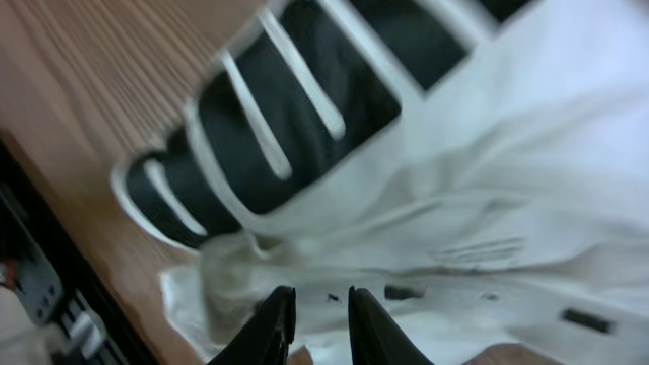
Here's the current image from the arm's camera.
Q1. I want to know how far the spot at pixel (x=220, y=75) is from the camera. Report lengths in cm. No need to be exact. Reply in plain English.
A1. I'd say 16 centimeters.

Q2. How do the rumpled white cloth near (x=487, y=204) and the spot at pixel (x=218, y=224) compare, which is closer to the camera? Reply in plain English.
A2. Looks like the rumpled white cloth near (x=487, y=204).

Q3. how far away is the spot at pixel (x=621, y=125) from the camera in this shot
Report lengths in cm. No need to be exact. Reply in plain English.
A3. Around 10 centimeters.

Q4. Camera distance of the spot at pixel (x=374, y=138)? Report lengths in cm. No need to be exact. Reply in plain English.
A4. It's about 13 centimeters away.

